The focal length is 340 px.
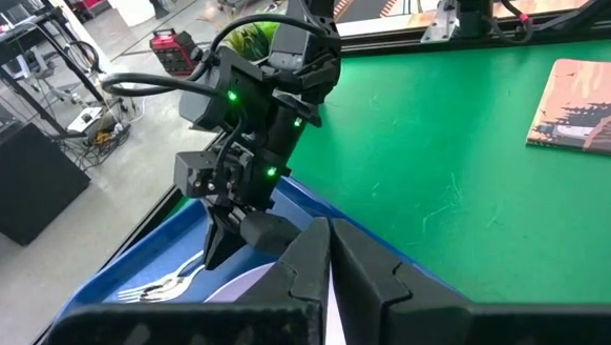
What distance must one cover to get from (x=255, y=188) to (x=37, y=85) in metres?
4.456

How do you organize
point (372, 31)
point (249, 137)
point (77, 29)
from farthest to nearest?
point (77, 29) → point (372, 31) → point (249, 137)

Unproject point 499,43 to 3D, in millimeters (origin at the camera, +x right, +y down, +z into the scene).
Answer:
(330, -219, 581)

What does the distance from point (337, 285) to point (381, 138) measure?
45.3 cm

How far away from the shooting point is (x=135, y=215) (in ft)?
7.216

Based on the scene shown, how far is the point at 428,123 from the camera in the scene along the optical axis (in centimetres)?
51.1

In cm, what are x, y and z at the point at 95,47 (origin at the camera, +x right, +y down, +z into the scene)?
(-215.7, -127.5, 340.9)

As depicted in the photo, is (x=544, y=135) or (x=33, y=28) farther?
(x=33, y=28)

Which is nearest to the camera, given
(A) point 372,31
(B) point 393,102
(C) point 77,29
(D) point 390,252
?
(D) point 390,252

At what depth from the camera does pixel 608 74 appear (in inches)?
17.61

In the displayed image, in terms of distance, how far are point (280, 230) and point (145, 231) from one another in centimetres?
30.3

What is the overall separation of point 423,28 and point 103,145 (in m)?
3.228

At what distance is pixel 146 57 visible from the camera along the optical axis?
14.555 feet

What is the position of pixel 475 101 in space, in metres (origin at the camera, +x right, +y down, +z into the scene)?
(0.254, -0.106, 0.511)

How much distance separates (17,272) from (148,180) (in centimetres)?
99.9

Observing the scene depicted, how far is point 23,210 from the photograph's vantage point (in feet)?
7.633

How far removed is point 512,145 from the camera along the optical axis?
1.405 feet

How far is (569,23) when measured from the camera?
52.7 cm

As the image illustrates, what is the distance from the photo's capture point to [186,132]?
2.794 metres

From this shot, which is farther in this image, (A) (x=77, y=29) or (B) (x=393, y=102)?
(A) (x=77, y=29)

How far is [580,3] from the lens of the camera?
0.565 m

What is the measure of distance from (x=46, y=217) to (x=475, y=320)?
3.118 m

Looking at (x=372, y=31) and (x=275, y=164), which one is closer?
(x=275, y=164)
